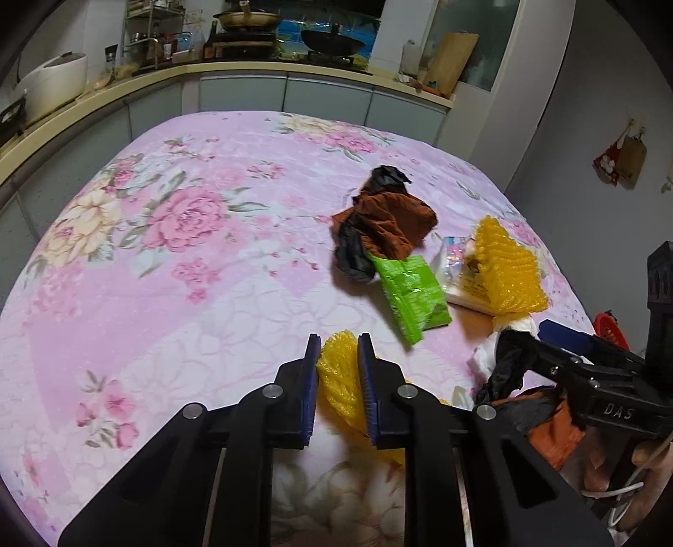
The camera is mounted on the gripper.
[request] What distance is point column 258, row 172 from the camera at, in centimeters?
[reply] 24.5
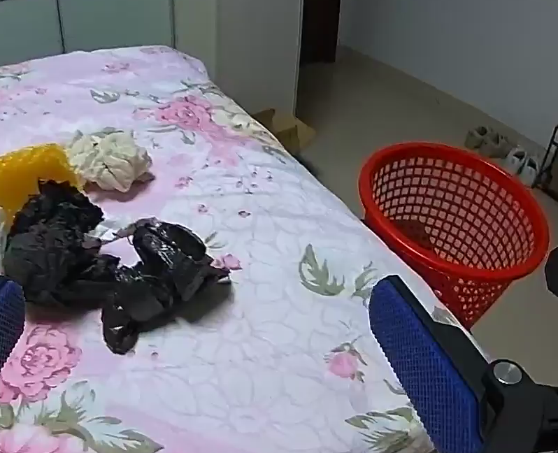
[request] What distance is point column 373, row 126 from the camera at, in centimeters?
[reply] 192.7
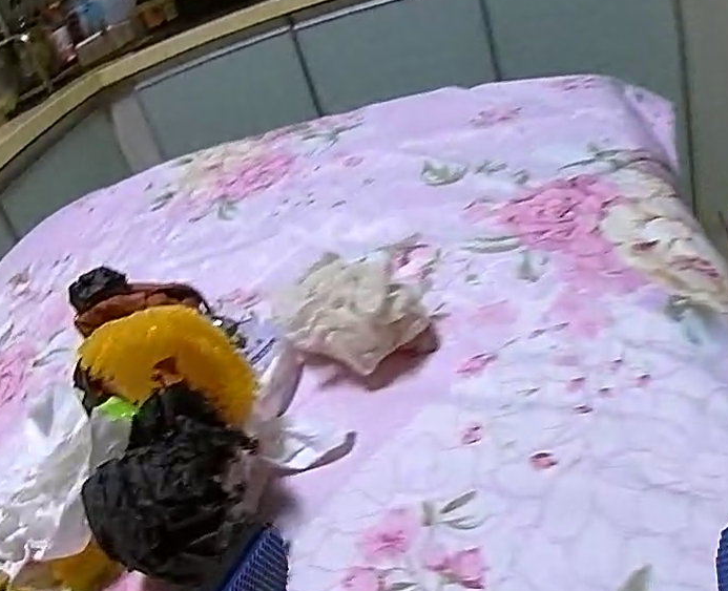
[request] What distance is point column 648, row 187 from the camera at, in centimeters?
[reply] 34.7
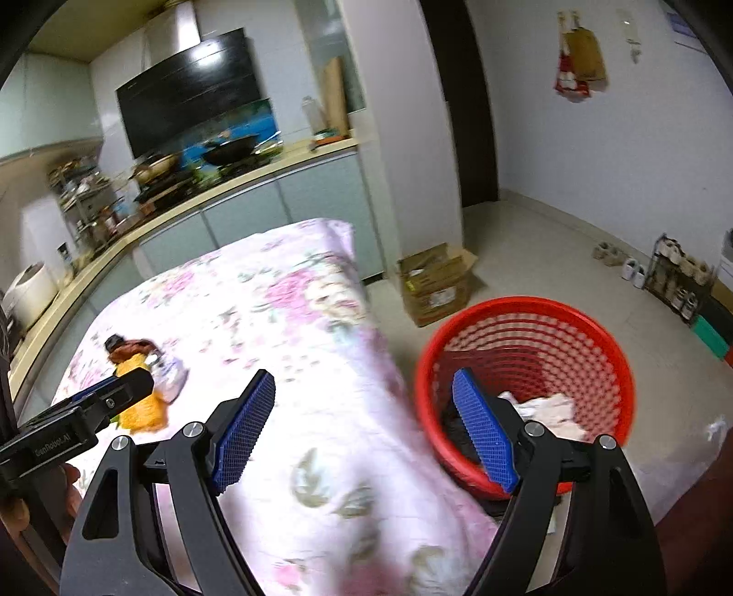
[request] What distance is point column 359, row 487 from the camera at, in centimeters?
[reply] 15.0
